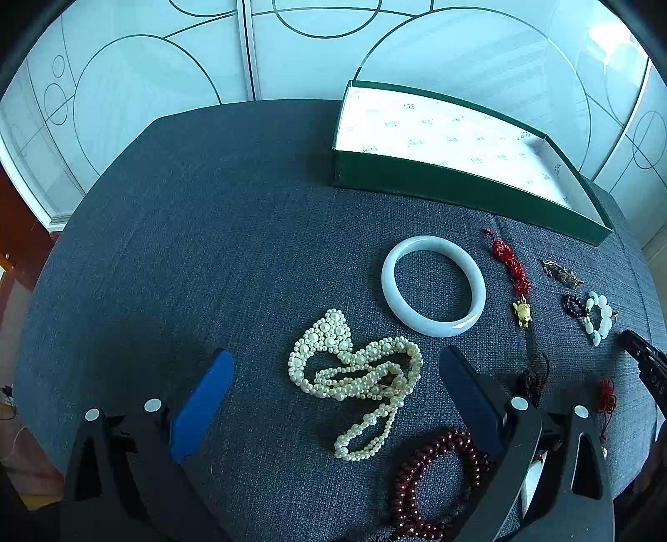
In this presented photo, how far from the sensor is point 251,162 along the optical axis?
0.213 meters

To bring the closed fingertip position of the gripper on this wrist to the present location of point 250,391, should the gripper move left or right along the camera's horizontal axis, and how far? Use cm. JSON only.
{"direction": "left", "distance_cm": 4.4}

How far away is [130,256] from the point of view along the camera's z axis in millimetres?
159

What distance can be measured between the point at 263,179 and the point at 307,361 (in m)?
0.154

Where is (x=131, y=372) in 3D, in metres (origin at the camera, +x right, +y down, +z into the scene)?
(-0.130, 0.059, 0.115)

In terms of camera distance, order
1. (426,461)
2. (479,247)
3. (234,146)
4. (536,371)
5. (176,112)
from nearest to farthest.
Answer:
(426,461), (536,371), (479,247), (234,146), (176,112)

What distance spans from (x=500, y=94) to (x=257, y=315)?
457 millimetres

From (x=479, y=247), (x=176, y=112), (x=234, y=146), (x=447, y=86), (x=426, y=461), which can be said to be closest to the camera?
(x=426, y=461)

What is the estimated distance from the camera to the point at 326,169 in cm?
20.6

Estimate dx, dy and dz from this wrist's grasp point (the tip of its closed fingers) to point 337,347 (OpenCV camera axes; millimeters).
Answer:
(1, 1, -1)

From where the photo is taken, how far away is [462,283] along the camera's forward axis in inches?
6.04

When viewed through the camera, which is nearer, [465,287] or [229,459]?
[229,459]

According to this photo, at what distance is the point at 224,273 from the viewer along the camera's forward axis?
152mm

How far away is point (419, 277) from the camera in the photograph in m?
0.155

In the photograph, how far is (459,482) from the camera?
0.091 m

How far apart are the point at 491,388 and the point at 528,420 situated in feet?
0.066

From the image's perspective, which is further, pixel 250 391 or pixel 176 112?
pixel 176 112

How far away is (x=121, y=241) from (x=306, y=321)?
0.188 m

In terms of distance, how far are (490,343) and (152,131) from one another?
0.505 metres

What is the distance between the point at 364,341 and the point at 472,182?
0.473ft

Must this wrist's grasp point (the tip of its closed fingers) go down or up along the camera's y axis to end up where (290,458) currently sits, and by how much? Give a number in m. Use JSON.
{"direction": "down", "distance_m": 0.053}

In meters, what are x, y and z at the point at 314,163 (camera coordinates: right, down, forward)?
(-0.019, -0.104, 0.212)

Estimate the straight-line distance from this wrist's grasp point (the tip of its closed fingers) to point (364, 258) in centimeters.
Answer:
5.9

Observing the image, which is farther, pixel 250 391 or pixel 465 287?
pixel 465 287

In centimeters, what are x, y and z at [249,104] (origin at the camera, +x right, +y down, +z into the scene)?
(-13.1, -26.4, 30.2)

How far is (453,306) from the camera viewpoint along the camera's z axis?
0.476 ft

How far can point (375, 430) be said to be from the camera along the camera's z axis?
0.110m
